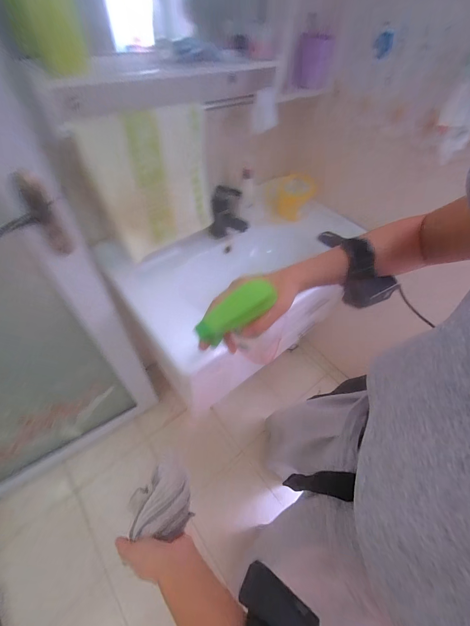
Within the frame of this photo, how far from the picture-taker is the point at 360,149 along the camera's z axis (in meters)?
0.827

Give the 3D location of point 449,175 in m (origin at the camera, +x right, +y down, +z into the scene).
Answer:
(0.509, -0.326, 0.622)

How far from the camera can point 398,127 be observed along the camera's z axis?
0.751 m

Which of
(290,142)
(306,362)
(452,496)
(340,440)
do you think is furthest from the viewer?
(306,362)

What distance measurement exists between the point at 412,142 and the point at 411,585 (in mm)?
990

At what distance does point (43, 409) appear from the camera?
842 millimetres

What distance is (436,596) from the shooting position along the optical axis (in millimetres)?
154

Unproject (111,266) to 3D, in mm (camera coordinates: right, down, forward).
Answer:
(-332, -125, 704)

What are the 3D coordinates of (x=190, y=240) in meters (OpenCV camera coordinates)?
(-0.142, -0.234, 0.843)

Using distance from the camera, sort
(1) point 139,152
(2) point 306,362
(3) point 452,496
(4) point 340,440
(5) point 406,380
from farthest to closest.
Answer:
(2) point 306,362
(1) point 139,152
(4) point 340,440
(5) point 406,380
(3) point 452,496

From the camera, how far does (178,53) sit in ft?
1.770

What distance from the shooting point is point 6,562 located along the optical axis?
89.4cm

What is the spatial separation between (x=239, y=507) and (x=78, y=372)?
2.574ft

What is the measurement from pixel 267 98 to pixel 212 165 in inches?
8.69

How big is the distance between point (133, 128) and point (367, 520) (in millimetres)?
710

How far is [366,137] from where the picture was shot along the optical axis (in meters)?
0.799

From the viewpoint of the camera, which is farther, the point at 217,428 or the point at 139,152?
the point at 217,428

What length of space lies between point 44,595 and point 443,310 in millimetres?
1663

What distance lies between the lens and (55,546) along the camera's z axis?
0.928 metres

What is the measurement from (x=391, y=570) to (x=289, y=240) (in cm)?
91.5

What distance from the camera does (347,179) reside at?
0.898 m

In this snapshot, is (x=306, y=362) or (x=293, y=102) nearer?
(x=293, y=102)

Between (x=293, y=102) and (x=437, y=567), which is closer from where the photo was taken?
(x=437, y=567)
